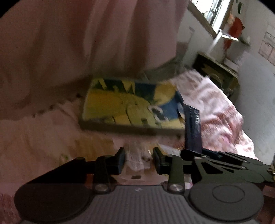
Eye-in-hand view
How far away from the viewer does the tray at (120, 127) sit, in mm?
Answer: Around 322 mm.
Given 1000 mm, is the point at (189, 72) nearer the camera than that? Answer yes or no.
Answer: Yes.
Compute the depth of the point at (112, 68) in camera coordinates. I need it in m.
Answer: Around 0.475 m.
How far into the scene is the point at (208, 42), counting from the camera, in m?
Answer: Around 0.895 m.
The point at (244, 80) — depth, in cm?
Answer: Around 138.9 cm.
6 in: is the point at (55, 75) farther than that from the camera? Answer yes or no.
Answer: Yes.
